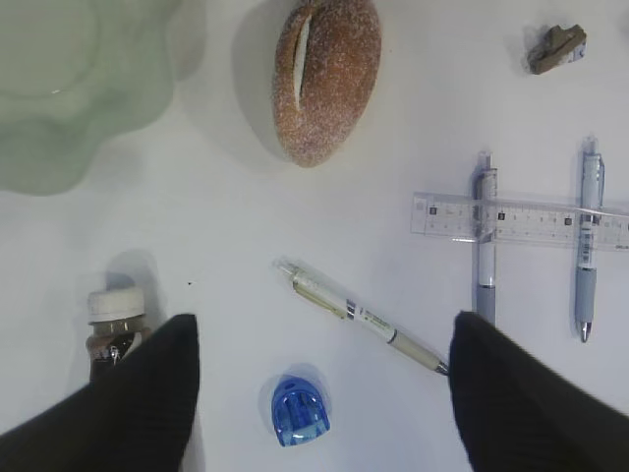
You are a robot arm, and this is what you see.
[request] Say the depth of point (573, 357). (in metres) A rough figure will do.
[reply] 0.36 metres, roughly.
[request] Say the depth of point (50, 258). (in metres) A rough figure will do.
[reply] 0.32 metres, roughly.
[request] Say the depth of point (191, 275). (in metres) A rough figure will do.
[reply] 0.33 metres, roughly.
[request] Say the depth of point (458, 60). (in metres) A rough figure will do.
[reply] 0.34 metres, roughly.
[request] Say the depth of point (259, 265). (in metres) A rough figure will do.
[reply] 0.33 metres, roughly.
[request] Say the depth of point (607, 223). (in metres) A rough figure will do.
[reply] 0.36 metres, roughly.
